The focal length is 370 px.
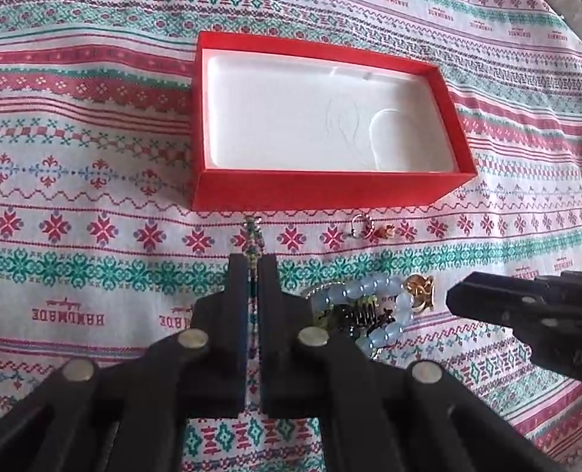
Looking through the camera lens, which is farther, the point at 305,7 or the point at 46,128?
the point at 305,7

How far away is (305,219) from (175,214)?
82mm

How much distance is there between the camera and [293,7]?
0.903ft

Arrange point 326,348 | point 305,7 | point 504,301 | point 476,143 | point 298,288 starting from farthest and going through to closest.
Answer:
point 476,143 → point 305,7 → point 298,288 → point 504,301 → point 326,348

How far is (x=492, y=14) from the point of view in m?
0.38

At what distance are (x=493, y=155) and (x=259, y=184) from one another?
25.2cm

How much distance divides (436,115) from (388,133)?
0.157 feet

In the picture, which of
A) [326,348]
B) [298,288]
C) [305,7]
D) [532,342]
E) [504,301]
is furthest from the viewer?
[305,7]

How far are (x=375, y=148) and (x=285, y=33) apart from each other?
0.12 m

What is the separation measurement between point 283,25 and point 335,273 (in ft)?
0.64

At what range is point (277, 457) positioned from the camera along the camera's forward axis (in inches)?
7.10

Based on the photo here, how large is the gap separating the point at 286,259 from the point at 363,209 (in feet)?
0.23

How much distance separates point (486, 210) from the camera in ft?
0.93

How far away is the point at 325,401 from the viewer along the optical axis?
7.3 cm

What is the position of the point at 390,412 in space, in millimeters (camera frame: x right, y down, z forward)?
(23, 40, 73)

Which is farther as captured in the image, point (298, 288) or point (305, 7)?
point (305, 7)

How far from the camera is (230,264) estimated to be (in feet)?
0.39

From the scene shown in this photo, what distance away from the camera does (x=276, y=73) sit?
0.704 feet

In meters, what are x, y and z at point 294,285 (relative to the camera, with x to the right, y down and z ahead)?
(0.002, 0.029, 0.216)

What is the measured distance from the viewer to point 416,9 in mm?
348

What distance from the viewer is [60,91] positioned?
18.8 cm

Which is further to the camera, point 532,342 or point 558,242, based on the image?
point 558,242

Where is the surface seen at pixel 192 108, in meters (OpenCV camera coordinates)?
(-0.063, -0.082, 0.221)
